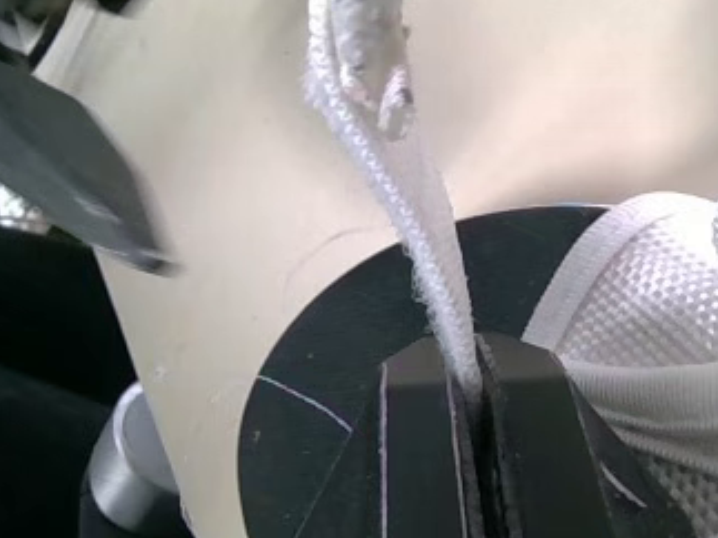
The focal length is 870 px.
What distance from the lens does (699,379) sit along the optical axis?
0.336 ft

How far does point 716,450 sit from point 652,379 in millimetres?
12

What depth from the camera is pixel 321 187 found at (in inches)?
8.63

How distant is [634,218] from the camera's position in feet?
0.430

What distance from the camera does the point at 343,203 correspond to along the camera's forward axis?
8.26 inches

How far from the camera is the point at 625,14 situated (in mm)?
159

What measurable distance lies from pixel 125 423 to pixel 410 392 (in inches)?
14.74

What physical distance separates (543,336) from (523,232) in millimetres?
26

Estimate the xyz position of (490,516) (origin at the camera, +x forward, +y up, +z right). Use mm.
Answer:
(71, -21, 11)

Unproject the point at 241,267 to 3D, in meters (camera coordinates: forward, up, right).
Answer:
(0.238, 0.000, -0.032)

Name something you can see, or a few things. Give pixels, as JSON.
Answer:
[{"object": "white strap", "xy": [383, 52]}]

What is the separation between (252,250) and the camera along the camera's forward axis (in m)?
0.236

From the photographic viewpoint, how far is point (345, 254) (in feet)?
0.671

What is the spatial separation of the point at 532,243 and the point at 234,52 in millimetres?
155

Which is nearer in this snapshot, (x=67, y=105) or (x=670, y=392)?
(x=670, y=392)

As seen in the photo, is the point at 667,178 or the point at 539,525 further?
the point at 667,178

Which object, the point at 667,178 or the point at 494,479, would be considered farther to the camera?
the point at 667,178

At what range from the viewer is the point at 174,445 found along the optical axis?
24.0cm
